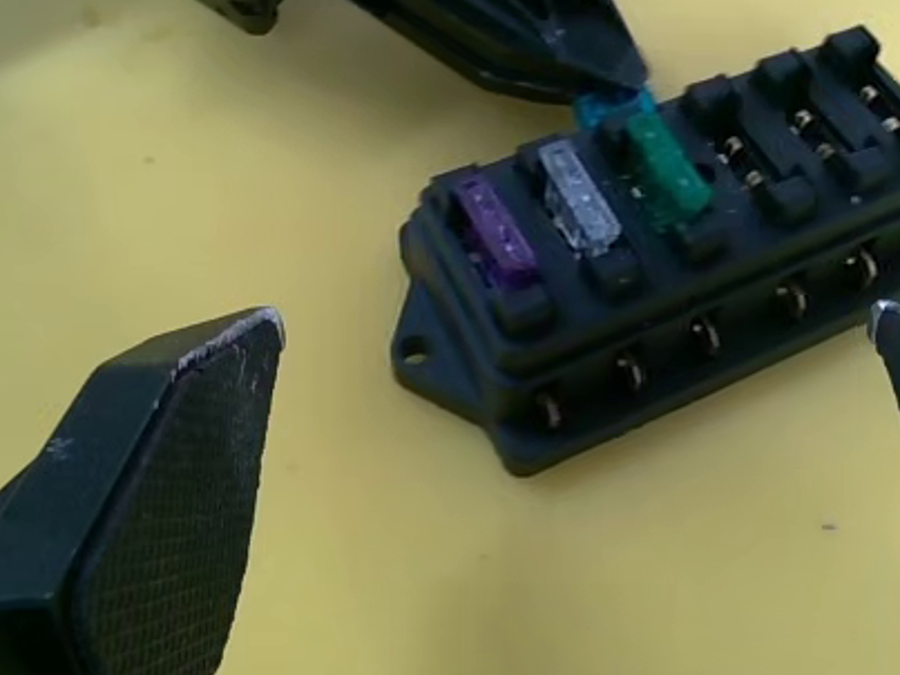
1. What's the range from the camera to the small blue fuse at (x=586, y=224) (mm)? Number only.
141
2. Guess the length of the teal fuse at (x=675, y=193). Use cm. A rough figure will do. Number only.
2
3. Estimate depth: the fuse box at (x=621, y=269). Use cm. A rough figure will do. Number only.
14
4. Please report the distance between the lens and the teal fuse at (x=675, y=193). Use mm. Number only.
143
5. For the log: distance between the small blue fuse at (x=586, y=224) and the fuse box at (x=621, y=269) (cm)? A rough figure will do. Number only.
1
